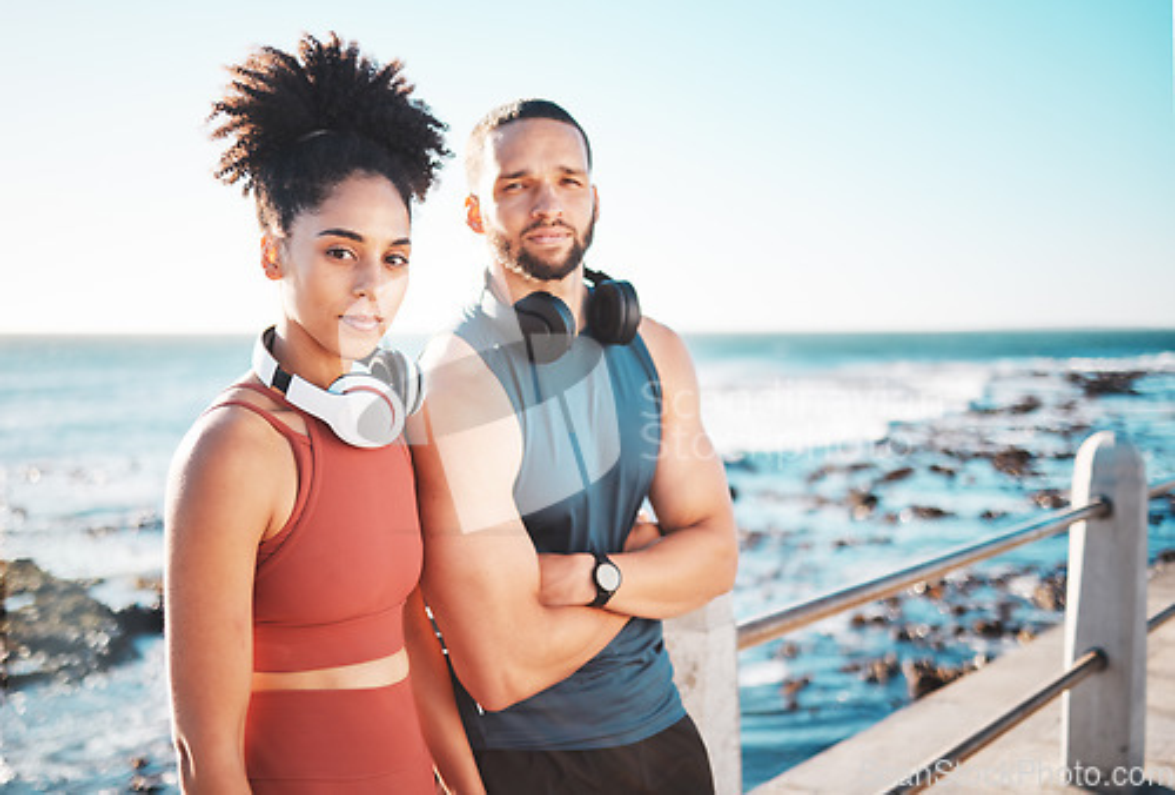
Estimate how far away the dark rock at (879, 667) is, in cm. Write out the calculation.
Opposite edges: (863, 669), (900, 669)
Actual size ≈ 33.4 cm
Size in the image = 900 - 863 = 37 px
Focal length ≈ 960 px
Depth = focal length × actual size / size in the image = 960 × 33.4 / 37 = 866.6 cm
